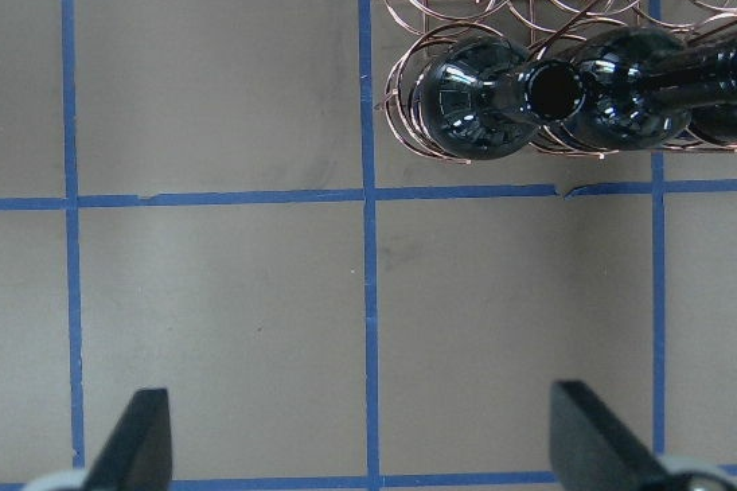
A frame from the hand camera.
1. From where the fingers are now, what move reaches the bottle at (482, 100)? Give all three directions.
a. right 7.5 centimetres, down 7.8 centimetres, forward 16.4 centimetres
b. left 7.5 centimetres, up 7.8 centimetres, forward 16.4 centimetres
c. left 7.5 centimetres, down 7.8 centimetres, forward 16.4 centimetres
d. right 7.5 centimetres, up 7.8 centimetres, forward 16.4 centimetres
d
